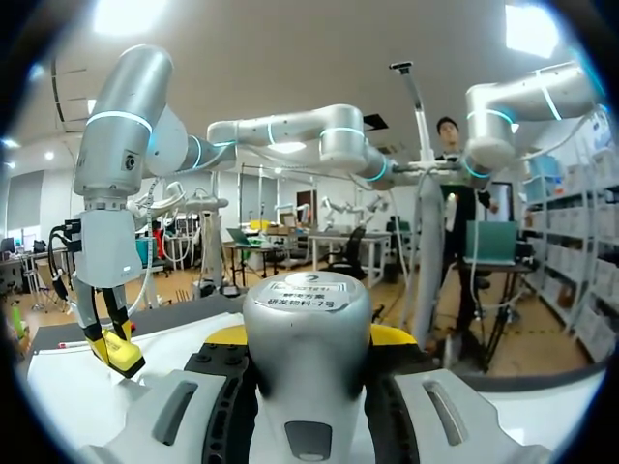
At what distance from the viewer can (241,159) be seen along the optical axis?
440.7 centimetres

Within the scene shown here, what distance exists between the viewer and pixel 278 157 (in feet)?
14.313

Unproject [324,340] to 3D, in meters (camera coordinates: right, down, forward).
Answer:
(0.003, 0.033, 0.061)

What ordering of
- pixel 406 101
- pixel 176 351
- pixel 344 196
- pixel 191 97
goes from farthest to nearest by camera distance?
pixel 344 196 > pixel 406 101 > pixel 191 97 > pixel 176 351

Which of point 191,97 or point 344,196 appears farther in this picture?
point 344,196

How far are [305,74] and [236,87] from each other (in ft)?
2.780

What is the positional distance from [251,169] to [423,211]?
15.501 feet

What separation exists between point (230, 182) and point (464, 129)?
5219 mm

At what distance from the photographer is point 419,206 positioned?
0.817 metres

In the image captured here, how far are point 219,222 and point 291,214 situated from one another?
7.891 ft

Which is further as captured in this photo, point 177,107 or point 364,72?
point 177,107

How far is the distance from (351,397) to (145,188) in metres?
5.183

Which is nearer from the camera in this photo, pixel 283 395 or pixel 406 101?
pixel 283 395

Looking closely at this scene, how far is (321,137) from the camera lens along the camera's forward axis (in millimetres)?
513

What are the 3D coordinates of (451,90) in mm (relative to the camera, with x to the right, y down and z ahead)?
(1657, -1815, 1560)

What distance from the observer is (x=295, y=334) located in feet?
0.199

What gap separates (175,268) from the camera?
385.1 centimetres

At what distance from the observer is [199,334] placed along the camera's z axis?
0.336 meters

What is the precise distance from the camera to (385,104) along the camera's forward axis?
2.271 meters

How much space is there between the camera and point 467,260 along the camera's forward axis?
968 millimetres

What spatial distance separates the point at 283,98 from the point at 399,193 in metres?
3.456

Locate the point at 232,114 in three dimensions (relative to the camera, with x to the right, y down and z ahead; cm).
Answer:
(-123.4, -188.0, 248.5)

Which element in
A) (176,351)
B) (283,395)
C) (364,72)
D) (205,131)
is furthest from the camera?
(205,131)
